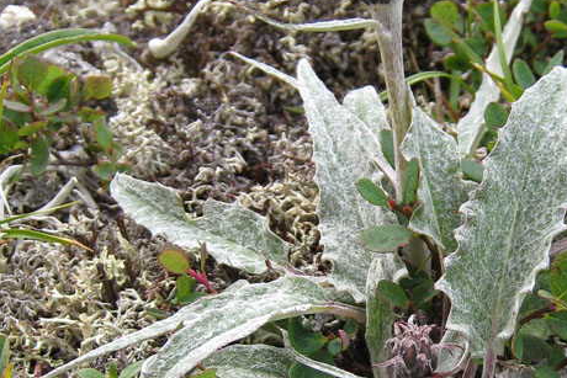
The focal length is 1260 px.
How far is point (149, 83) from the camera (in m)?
0.235
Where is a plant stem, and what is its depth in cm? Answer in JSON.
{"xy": [393, 80], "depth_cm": 19.1}
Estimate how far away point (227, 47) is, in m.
0.240
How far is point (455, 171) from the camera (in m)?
0.197
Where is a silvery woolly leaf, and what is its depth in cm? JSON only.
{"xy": [517, 208], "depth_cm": 18.9}
